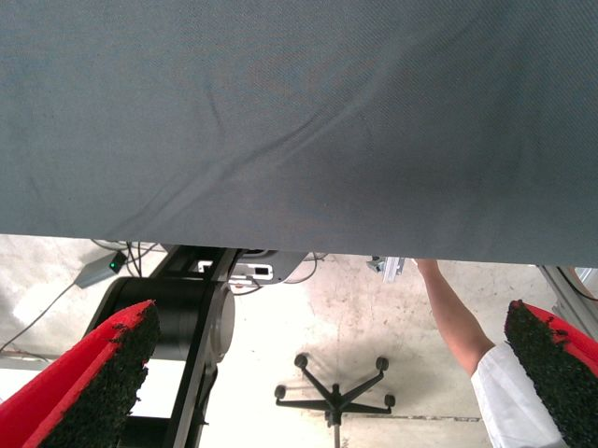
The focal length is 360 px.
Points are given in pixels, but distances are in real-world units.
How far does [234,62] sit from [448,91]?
10.1cm

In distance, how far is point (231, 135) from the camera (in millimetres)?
189

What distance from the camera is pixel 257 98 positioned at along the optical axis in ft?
0.58

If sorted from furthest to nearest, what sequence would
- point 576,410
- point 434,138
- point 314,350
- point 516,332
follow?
point 314,350 > point 434,138 > point 516,332 > point 576,410

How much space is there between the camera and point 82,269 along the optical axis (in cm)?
139.9

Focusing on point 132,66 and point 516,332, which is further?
point 132,66

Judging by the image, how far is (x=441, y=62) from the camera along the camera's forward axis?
0.531 feet

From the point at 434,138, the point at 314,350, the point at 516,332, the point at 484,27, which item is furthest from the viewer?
the point at 314,350

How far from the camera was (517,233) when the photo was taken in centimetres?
22.1

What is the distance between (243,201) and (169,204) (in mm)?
46

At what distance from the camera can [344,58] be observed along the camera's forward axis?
16.3 centimetres

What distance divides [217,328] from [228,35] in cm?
43.2

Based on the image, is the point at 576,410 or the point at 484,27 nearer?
the point at 576,410

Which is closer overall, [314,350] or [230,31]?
[230,31]

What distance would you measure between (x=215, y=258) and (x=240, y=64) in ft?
1.59

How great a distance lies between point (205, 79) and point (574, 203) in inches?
8.50

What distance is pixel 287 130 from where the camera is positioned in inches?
7.31

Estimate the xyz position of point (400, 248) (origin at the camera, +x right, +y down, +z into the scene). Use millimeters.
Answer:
(64, 12, 232)

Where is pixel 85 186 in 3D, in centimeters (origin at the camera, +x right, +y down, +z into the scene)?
(-12.8, -2.6, 21.1)

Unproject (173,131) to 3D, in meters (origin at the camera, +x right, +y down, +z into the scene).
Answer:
(-0.067, -0.053, 0.189)

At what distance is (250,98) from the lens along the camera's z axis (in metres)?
0.18

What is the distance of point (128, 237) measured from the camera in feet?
0.77

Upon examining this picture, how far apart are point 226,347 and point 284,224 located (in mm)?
410
